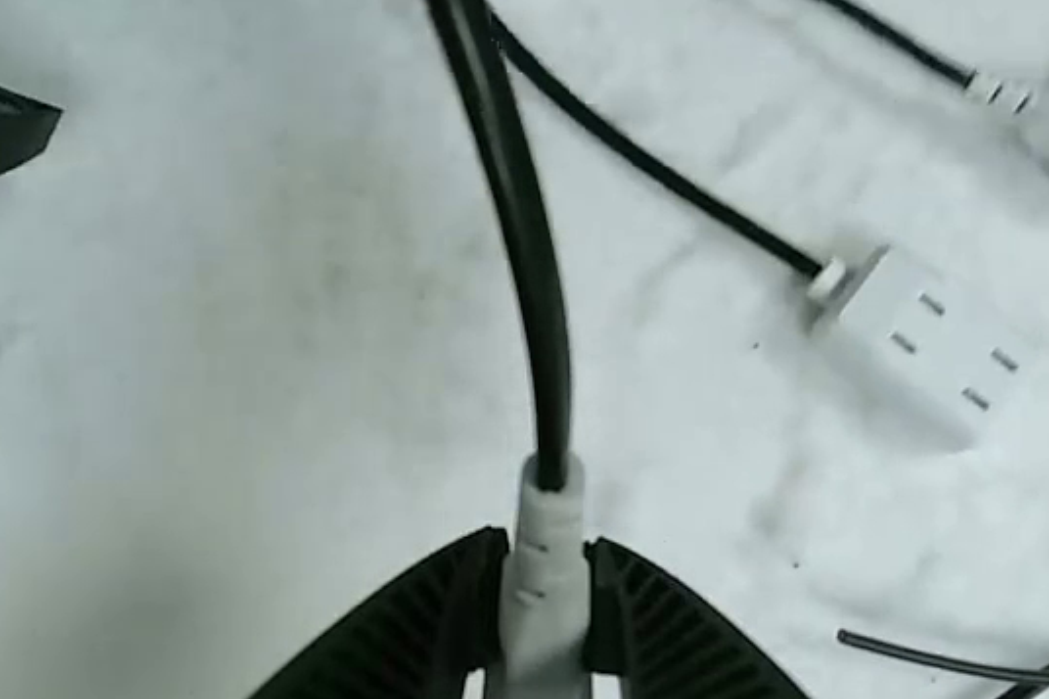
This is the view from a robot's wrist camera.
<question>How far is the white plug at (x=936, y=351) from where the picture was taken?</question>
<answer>8.4 in</answer>
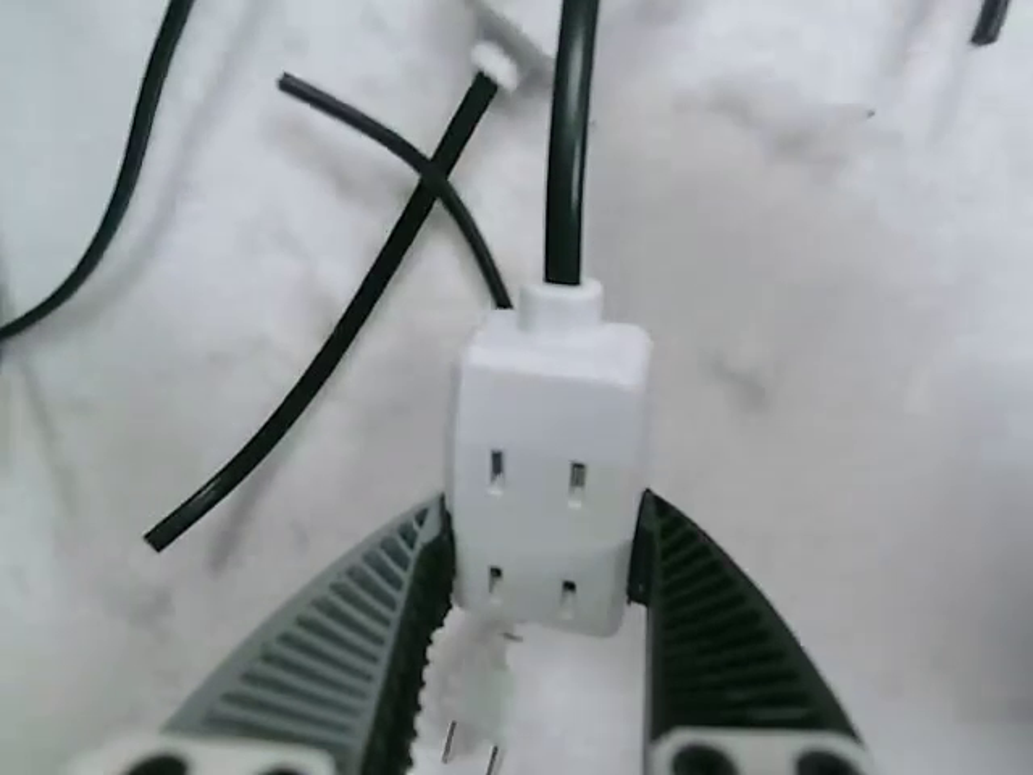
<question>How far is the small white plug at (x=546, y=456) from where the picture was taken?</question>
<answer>4.3 in</answer>
